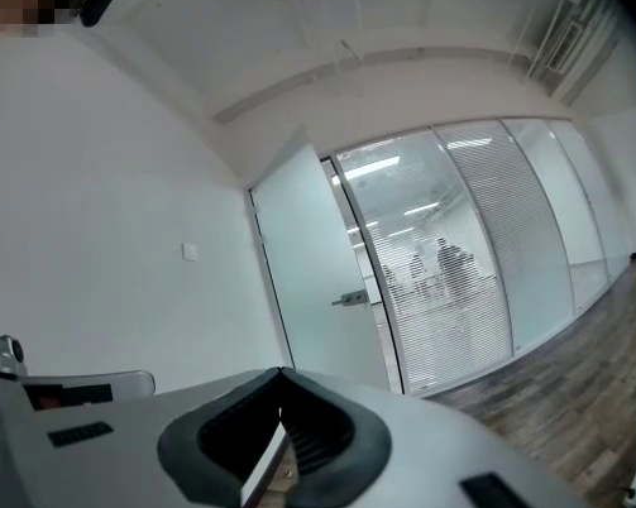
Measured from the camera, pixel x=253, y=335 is 116.5cm away.
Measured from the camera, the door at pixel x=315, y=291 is 132.6cm away.
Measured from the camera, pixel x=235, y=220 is 149.1cm away.
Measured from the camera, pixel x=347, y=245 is 112.4cm away.
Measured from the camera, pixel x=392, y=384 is 136.8cm away.
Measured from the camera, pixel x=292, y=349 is 152.9cm away.
